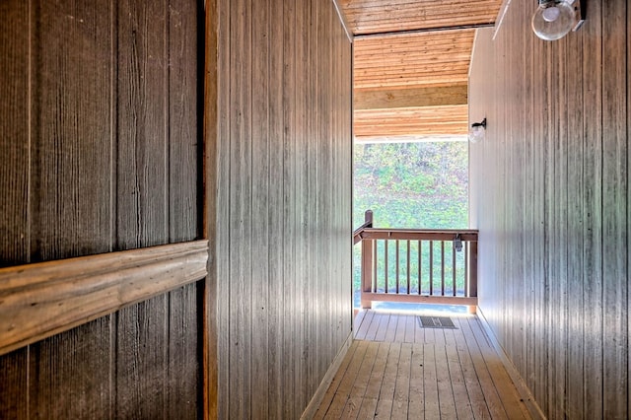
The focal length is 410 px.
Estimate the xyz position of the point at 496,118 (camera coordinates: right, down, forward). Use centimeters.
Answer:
(157, -79, 358)

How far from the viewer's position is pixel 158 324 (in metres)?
0.87

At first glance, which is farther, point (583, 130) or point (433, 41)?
point (433, 41)

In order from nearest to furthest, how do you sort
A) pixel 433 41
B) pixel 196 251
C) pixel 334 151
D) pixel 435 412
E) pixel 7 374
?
pixel 7 374
pixel 196 251
pixel 435 412
pixel 334 151
pixel 433 41

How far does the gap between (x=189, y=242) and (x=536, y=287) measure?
2067mm

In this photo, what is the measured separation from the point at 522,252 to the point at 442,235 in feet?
7.02

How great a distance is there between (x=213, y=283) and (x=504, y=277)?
275 centimetres

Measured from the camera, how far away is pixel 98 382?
0.72 meters

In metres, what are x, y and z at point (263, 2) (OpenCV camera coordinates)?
(-0.20, -0.78, 1.56)

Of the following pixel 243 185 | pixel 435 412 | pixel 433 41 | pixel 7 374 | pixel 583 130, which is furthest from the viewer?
pixel 433 41

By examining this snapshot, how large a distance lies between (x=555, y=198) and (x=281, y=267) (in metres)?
1.35

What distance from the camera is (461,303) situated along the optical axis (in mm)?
4828

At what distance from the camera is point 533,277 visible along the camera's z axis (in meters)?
2.37

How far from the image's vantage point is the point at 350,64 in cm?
374

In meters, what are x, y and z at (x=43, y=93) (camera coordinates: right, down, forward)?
(-0.41, -0.18, 0.63)

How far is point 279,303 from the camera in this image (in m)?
1.76

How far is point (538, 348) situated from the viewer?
2277 mm

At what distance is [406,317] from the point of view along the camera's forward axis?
4676 mm

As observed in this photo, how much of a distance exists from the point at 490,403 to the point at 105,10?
2.79 m

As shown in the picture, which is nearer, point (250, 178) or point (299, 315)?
point (250, 178)

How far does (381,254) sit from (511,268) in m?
8.28

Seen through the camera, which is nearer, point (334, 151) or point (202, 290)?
point (202, 290)

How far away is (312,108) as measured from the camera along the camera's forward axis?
7.61 ft
